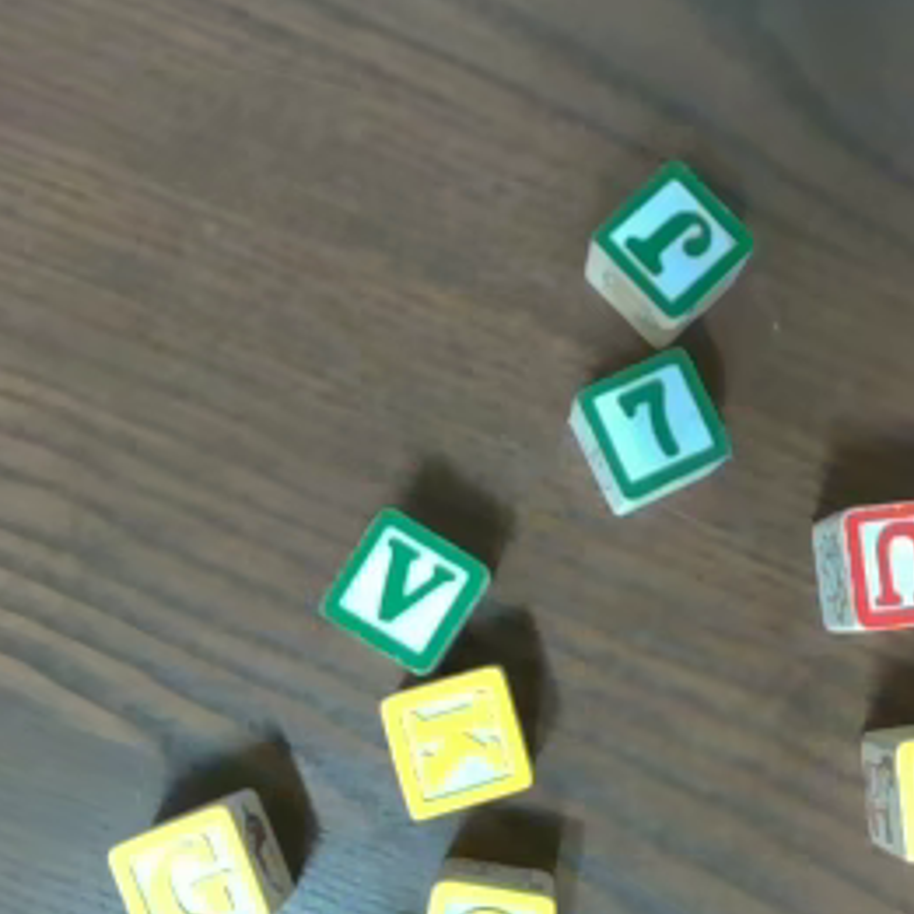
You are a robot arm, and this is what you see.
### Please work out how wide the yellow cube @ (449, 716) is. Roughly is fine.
Just about 0.03m.

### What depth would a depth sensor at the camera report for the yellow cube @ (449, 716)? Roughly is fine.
The yellow cube @ (449, 716) sits about 0.27m away.

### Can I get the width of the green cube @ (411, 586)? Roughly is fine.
Just about 0.03m.

